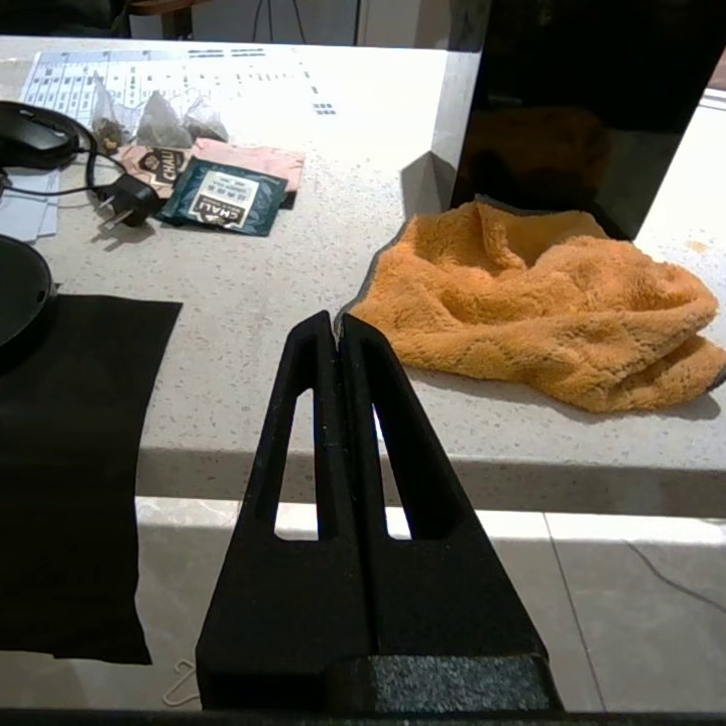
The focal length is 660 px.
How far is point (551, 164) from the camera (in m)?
0.422
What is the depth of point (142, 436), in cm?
30.8
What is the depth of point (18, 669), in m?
1.066
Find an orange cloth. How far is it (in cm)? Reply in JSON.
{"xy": [539, 292], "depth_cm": 36.8}
